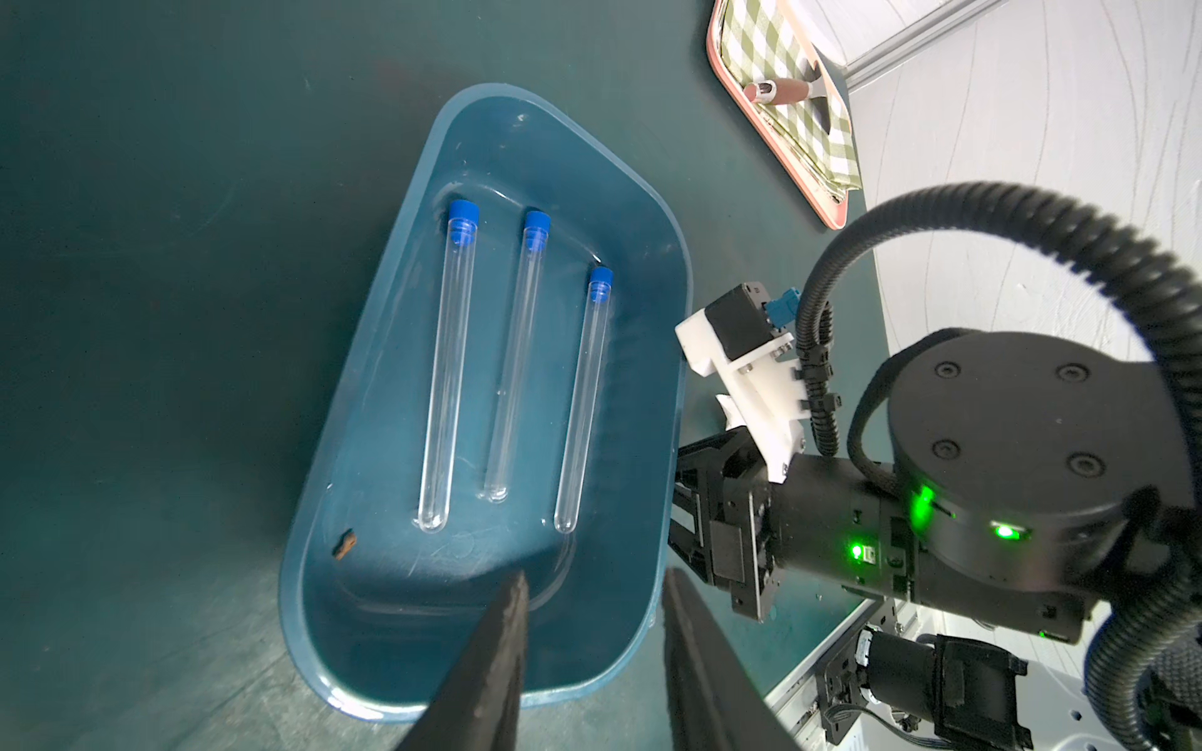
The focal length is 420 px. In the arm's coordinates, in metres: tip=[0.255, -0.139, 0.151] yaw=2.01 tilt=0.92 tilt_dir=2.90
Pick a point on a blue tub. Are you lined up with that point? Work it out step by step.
Blue tub: at (402, 584)
Going straight down, the gripper lands at: (412, 525)
Error right in the image ≈ -0.002 m
Error up in the image ≈ -0.023 m
Image right, in the arm's axes = (cos(yaw), sin(yaw)) = (cos(2.01), sin(2.01)) = (-0.425, 0.905)
Image up, in the arm's axes = (-sin(yaw), cos(yaw)) = (-0.905, -0.425)
Move = error right * image right + error up * image up = -0.002 * (-0.425, 0.905) + (-0.023) * (-0.905, -0.425) = (0.022, 0.008) m
Target = tip + move = (0.255, -0.139) + (0.022, 0.008) = (0.277, -0.131) m
Length of the move = sqrt(0.022^2 + 0.008^2) = 0.023 m
Lined up (within 0.02 m)? 0.023 >= 0.02, so no
